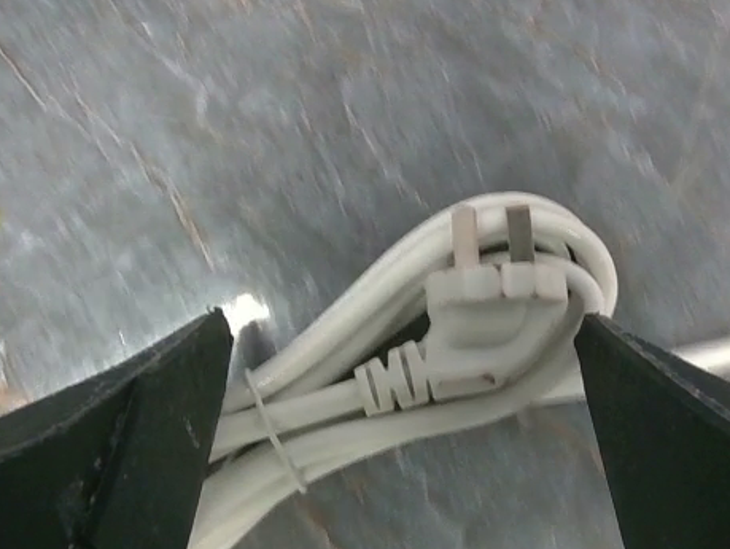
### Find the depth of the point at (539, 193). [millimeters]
About 179 millimeters.

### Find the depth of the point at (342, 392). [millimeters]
About 156 millimeters.

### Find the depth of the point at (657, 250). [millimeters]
About 178 millimeters.

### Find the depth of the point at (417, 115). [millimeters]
About 182 millimeters.

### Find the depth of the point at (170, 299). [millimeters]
About 174 millimeters.

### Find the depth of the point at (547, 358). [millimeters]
About 156 millimeters.

